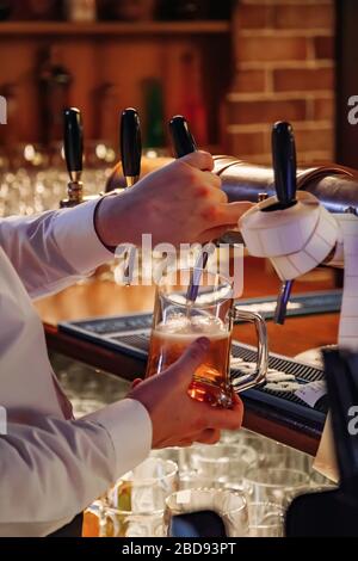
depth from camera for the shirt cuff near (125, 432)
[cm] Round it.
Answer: Somewhere near 205 centimetres.
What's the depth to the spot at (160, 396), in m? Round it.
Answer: The spot at (160, 396) sits about 2.06 metres away.
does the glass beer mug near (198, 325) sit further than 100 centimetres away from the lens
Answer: yes
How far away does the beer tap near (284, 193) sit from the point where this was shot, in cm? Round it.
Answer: That's 199 centimetres.
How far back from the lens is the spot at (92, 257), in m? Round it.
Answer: Estimated at 2.38 metres.
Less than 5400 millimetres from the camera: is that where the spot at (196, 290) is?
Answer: yes
